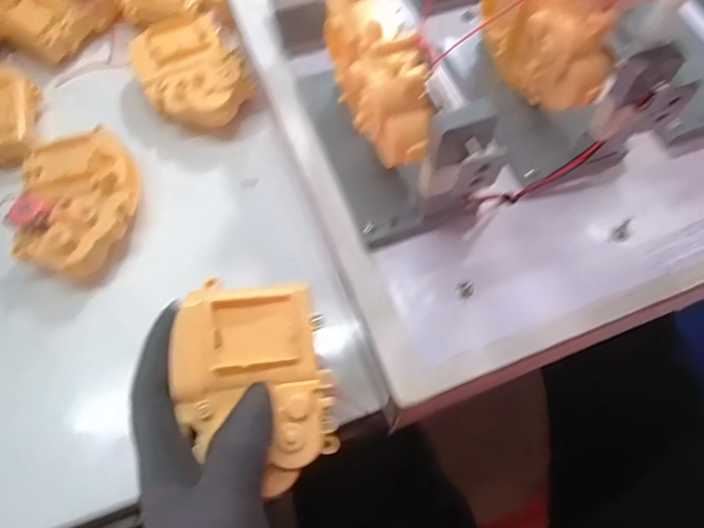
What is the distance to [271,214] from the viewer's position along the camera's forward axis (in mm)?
378

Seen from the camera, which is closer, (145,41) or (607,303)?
(607,303)

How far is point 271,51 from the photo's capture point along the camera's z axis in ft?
1.123

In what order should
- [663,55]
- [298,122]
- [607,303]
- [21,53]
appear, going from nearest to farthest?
[663,55], [607,303], [298,122], [21,53]

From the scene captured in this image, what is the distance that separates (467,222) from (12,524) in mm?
357

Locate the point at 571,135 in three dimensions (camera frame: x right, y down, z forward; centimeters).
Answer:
(12.7, -7.5, 29.9)

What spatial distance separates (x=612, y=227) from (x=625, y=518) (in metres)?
0.386

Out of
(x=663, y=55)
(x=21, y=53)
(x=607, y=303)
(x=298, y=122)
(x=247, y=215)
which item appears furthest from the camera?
(x=21, y=53)

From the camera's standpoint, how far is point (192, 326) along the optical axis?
0.837ft

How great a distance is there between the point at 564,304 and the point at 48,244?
0.305m

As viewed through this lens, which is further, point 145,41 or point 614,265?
point 145,41

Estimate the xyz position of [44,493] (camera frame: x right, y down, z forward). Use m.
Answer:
(-0.216, 0.162, 0.384)

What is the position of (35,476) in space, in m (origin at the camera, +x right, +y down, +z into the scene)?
(-0.221, 0.149, 0.382)

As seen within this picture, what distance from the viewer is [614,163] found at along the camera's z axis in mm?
304

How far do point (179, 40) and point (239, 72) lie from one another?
5.9 centimetres

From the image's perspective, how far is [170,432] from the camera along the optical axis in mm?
246

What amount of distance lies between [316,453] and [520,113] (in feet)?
0.743

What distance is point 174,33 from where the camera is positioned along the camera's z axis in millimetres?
402

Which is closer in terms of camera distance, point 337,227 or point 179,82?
point 337,227

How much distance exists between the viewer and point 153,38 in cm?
40.0

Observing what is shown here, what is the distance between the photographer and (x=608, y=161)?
11.88 inches

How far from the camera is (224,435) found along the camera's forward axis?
0.220 meters

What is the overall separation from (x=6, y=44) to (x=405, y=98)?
36.0 cm
